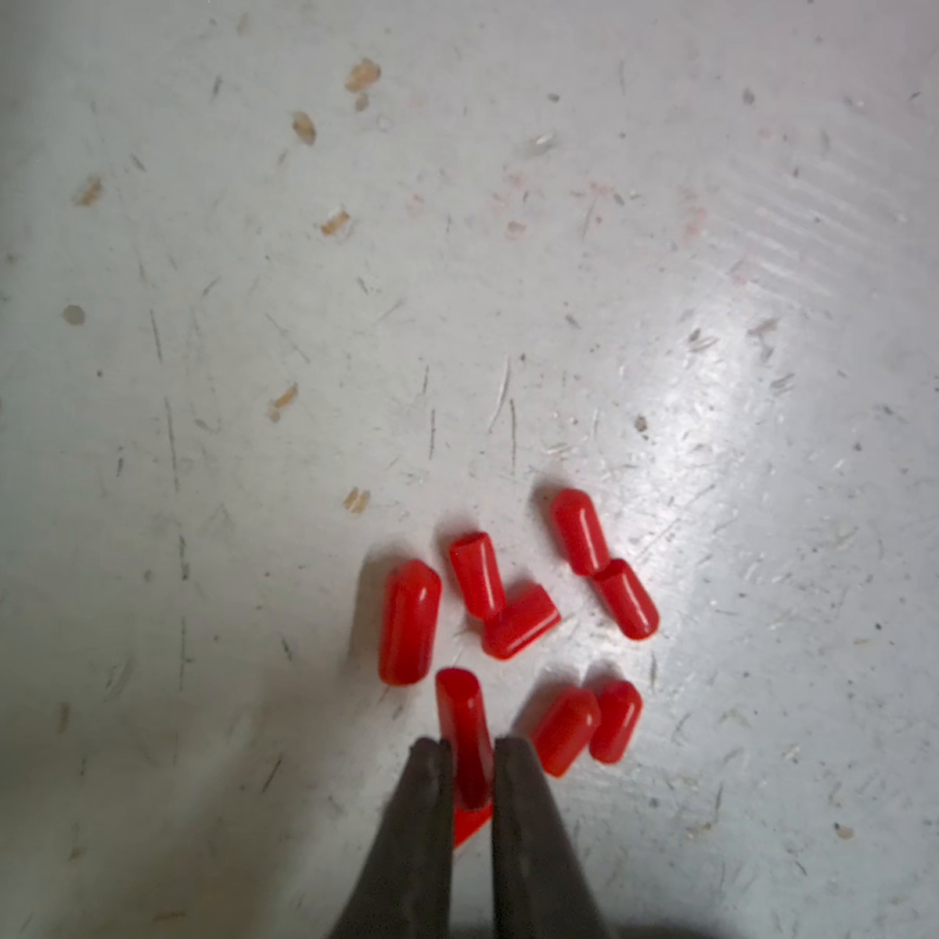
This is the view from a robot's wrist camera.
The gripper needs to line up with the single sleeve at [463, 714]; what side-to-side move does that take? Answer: 0.2 cm to the left.
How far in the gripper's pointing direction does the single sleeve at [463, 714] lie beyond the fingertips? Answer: 1.5 cm.
